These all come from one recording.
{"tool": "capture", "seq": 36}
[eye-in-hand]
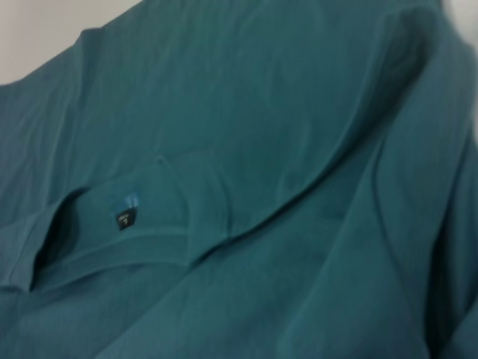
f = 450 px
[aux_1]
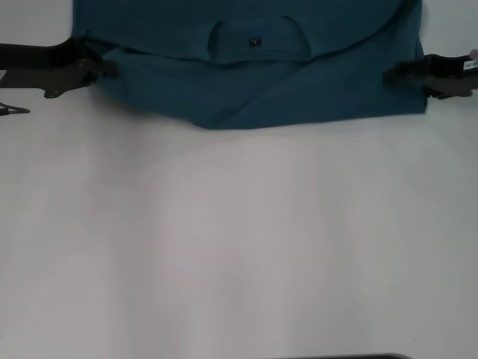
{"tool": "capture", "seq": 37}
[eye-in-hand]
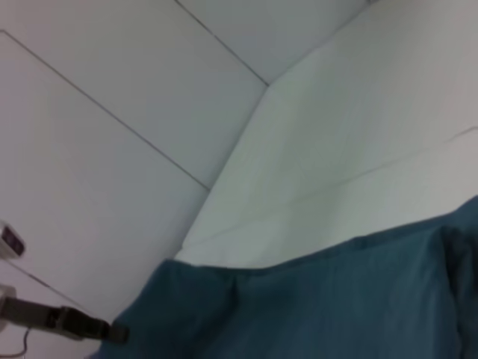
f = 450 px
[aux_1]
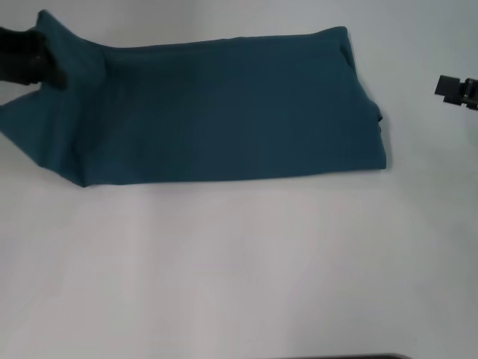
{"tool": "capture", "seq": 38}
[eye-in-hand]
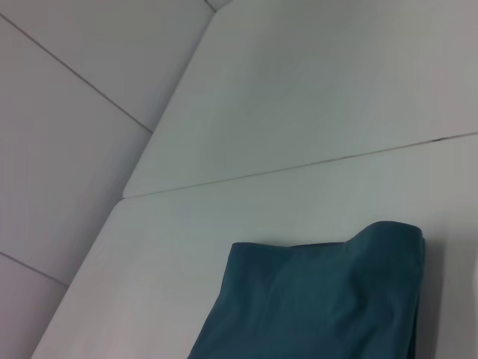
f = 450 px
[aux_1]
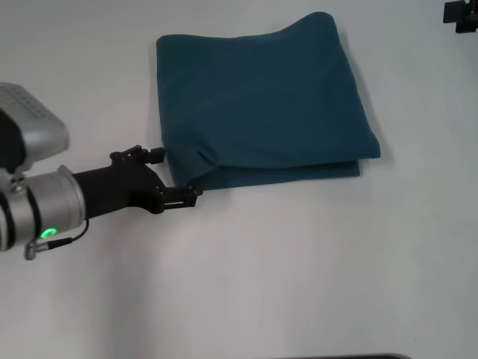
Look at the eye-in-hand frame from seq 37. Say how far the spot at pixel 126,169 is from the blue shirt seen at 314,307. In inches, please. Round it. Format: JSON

{"estimate_in": 28}

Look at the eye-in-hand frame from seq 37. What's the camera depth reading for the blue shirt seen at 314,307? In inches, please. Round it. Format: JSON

{"estimate_in": 19}

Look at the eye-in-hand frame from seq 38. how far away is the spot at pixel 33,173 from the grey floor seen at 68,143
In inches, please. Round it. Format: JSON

{"estimate_in": 4}

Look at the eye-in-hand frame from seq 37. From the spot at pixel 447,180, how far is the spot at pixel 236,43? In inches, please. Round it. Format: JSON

{"estimate_in": 37}

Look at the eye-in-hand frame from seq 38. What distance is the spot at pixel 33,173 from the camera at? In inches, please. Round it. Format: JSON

{"estimate_in": 37}

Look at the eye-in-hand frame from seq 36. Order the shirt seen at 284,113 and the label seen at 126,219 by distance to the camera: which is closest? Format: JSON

{"estimate": "shirt"}

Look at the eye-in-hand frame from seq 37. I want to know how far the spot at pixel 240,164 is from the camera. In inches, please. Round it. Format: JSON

{"estimate_in": 42}

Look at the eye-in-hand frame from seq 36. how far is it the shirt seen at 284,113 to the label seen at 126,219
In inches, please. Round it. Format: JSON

{"estimate_in": 6}

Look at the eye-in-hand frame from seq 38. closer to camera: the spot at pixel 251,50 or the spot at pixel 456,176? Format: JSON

{"estimate": "spot at pixel 456,176"}

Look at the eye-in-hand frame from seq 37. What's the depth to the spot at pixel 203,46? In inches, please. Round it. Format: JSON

{"estimate_in": 50}

